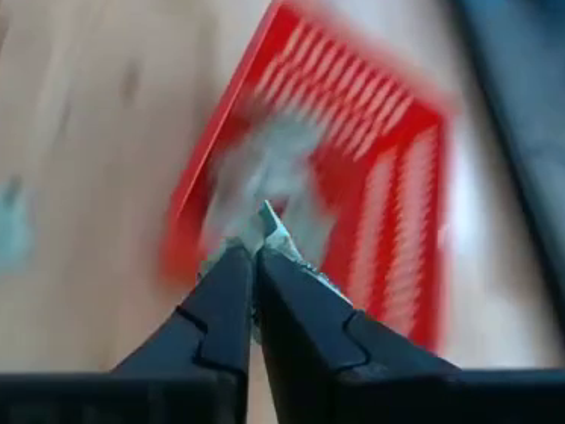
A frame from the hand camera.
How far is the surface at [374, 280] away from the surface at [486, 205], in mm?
That's roughly 159 mm.
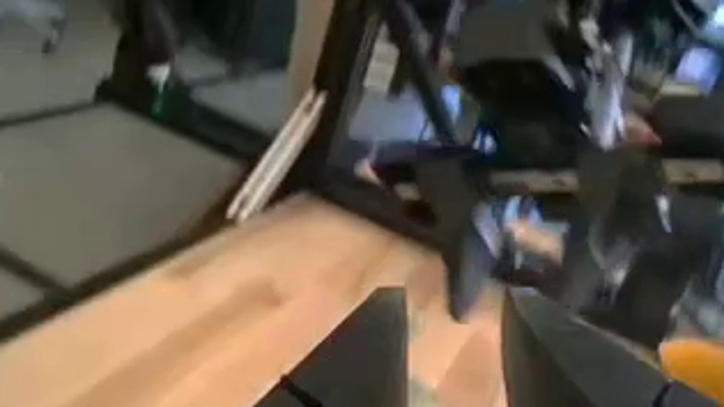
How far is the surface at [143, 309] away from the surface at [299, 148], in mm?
That's roughly 264 mm.
